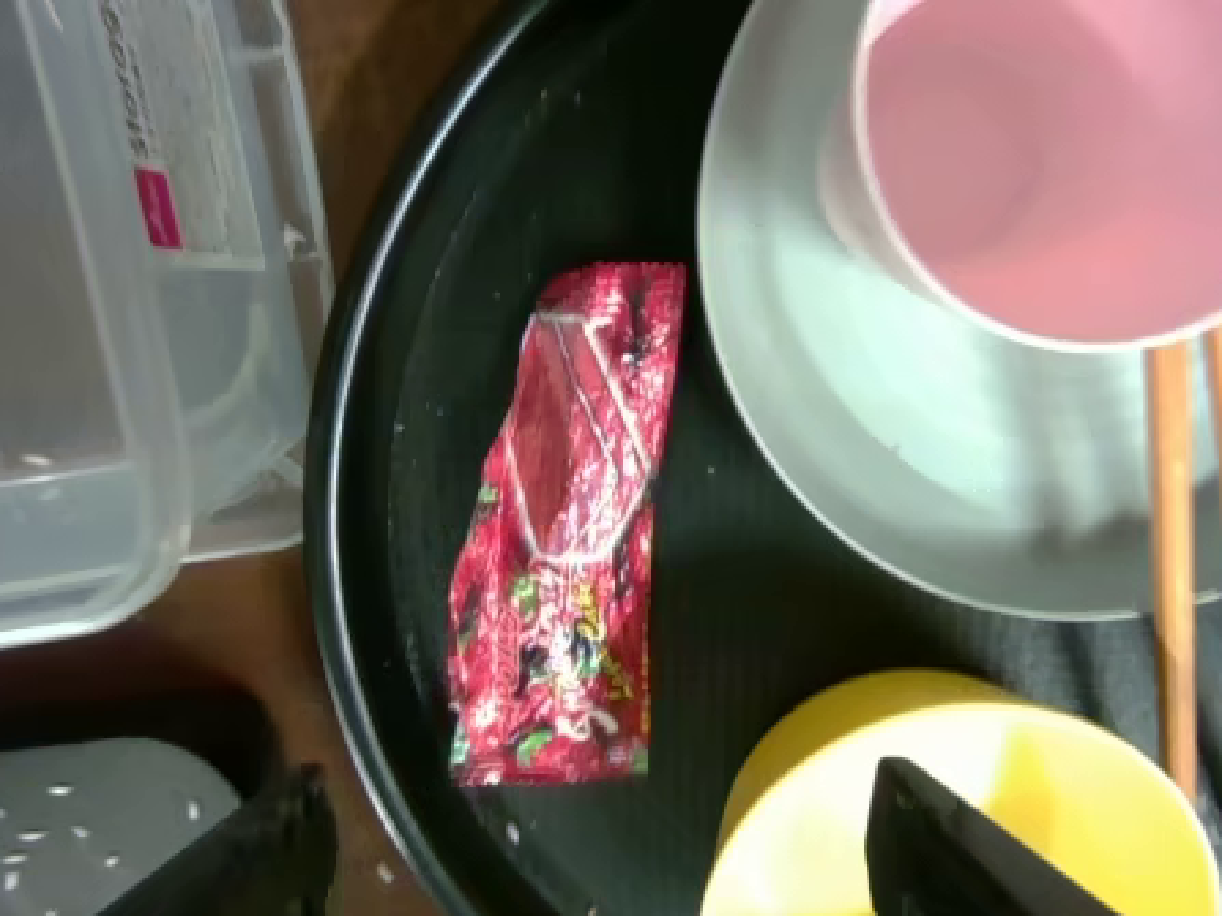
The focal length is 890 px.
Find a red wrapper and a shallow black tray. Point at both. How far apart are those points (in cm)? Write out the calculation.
Red wrapper: at (548, 589), depth ~ 22.2 cm
Shallow black tray: at (542, 187), depth ~ 21.4 cm
Offset across the image ~ 9.8 cm
Depth offset = 22.2 - 21.4 = 0.8 cm
Straight-line distance = sqrt(offset across the image**2 + depth offset**2) = sqrt(9.8**2 + 0.8**2) = 9.8 cm
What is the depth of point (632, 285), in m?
0.210
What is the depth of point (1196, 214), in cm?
14.1
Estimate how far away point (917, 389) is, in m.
0.220
